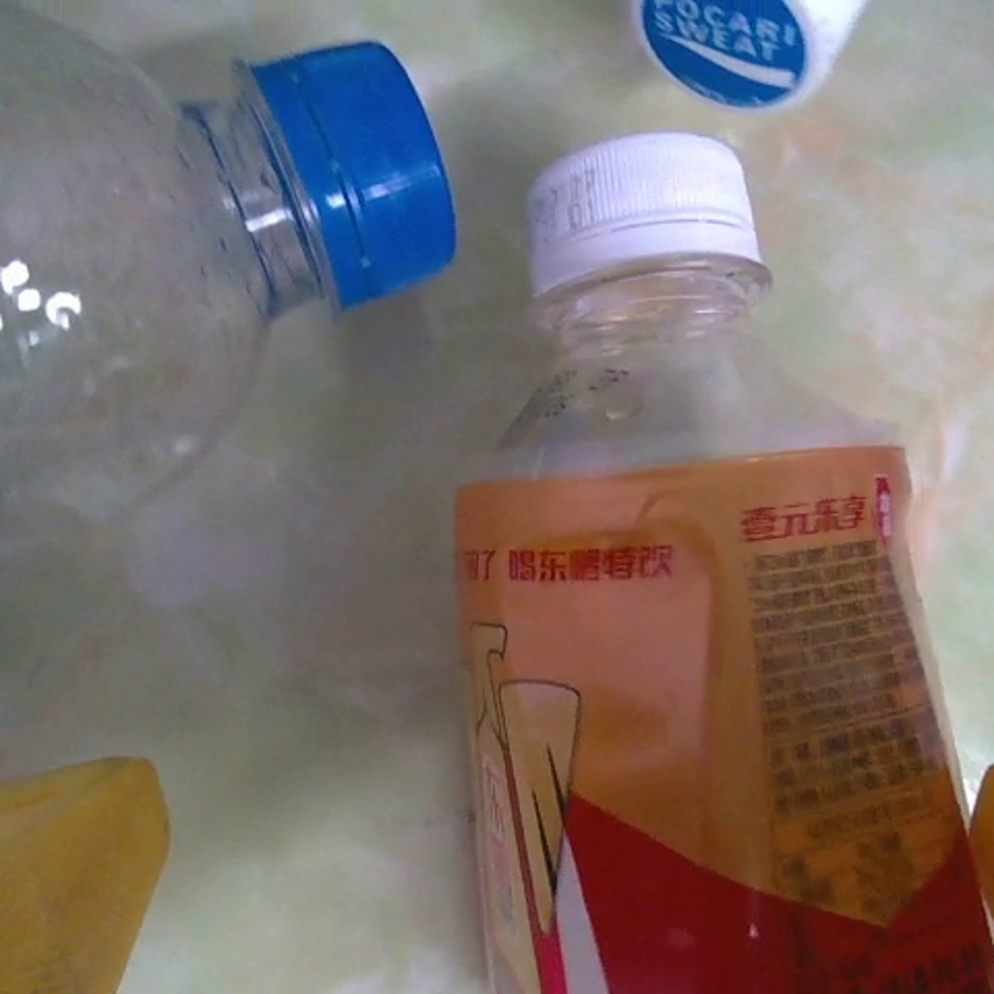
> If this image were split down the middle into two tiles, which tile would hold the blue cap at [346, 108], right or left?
left
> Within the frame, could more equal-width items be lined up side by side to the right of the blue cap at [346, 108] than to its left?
yes
